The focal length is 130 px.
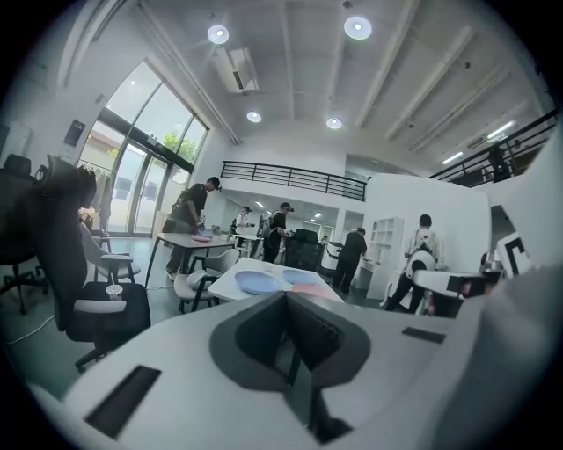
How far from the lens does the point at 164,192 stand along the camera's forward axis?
3208mm

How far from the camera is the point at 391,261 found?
7.781 feet

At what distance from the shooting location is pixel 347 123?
174.71 inches

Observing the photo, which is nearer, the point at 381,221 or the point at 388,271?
the point at 388,271

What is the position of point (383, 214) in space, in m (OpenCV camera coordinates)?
(2.768, -0.322, 3.063)

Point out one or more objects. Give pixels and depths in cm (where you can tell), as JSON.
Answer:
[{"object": "blue plate", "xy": [255, 281], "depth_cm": 70.7}, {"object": "pink plate", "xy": [309, 291]}]

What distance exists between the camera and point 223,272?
1207 mm

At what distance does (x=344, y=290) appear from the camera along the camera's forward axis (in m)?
2.647

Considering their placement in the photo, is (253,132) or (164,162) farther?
(253,132)

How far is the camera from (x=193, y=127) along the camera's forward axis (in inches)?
139.07

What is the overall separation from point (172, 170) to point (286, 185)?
3.983 meters

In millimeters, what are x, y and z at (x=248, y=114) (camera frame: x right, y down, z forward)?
(-1178, -3993, 3806)

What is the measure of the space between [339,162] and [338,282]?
4426 mm

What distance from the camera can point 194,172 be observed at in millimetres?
4097

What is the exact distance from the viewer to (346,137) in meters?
4.653

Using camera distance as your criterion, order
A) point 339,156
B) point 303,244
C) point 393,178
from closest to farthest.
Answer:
point 303,244 → point 393,178 → point 339,156

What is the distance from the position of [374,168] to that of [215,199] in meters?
7.601

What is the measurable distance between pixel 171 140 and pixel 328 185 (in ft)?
18.114
